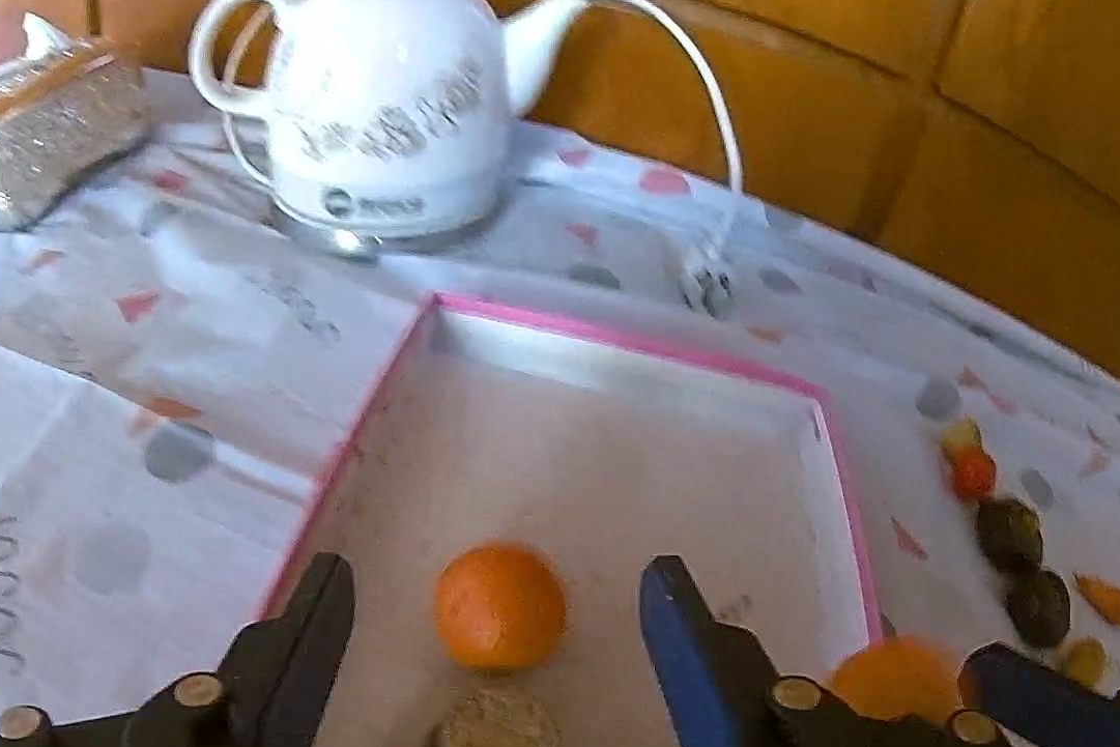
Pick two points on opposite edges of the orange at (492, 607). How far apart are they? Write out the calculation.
True span: about 3.7 cm
Endpoints: (432, 607), (566, 607)
Span in the image = 566 - 432 = 134 px
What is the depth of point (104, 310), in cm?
29.1
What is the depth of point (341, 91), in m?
0.292
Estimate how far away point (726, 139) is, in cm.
31.1
